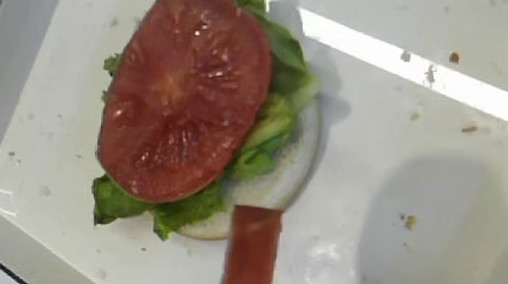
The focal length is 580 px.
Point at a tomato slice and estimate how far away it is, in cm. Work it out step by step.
Position in the image: (189, 88)
Endpoints: (134, 196), (231, 2)
Size in pixels = √((231 - 134)² + (196 - 2)²) = 217 px
True size ≈ 8.1 cm
Depth = focal length × true size / size in pixels = 580 × 8.1 / 217 = 21.6 cm
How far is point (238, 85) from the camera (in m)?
0.21
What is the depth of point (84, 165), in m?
0.29
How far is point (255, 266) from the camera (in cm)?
10.2
